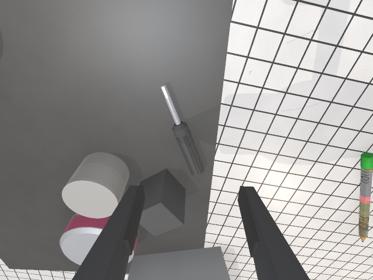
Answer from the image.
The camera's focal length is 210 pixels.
Operator: What's the camera depth reading for the block at pixel (162, 203), in m? Just the number.
Robot: 0.180
Operator: Need depth of the cylinder at pixel (97, 186) from the camera. Report lengths in m. Just the number.
Robot: 0.177
Operator: What's the camera depth reading for the screwdriver at pixel (184, 139), in m? Just the number.
Robot: 0.179
Operator: Kindly provide the distance between the screwdriver at pixel (184, 139) and the block at pixel (162, 203). Report lengths in m. Just the number.
Robot: 0.058
Operator: In terms of distance to the camera, which is greater: the surface at (128, 124) or the surface at (66, 177)?
Robot: surface at (66, 177)
Operator: Let me know the depth of the pencil at pixel (365, 194). Report lengths in m. Just the number.
Robot: 0.217
